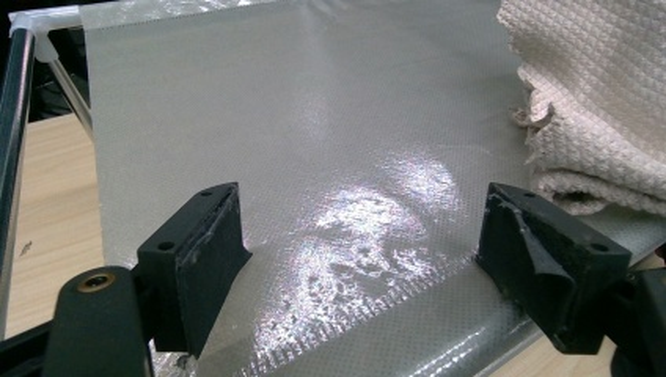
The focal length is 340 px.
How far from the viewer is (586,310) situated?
0.067m

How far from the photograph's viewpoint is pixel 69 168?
37.8 centimetres

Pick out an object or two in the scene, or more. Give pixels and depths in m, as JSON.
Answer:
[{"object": "woven cloth", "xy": [589, 95], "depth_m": 0.136}]

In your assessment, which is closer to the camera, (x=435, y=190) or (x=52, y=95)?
(x=435, y=190)

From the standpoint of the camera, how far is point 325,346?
88 mm

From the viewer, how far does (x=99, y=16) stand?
21.6 centimetres

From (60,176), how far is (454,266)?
1.406 feet

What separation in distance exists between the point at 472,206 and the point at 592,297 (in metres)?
0.077

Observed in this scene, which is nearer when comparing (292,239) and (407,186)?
(292,239)

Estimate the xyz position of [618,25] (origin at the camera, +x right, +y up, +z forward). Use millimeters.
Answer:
(107, 60, 126)

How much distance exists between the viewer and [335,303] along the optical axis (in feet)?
0.318

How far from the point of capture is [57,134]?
0.420 m

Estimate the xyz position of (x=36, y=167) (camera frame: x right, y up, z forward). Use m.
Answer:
(-0.332, 0.023, 0.380)

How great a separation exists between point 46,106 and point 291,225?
1875 mm

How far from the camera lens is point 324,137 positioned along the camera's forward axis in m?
0.180

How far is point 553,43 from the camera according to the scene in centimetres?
14.1

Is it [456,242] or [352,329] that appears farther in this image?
[456,242]
